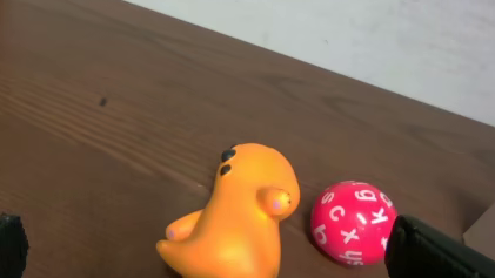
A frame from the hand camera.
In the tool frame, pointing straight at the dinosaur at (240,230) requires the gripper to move down.
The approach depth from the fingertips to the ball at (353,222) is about 14.2 centimetres.
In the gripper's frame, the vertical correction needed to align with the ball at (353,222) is 13.1 centimetres down.
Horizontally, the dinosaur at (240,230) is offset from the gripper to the right.
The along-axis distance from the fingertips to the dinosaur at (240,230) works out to 10.1 centimetres.
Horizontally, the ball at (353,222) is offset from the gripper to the right.
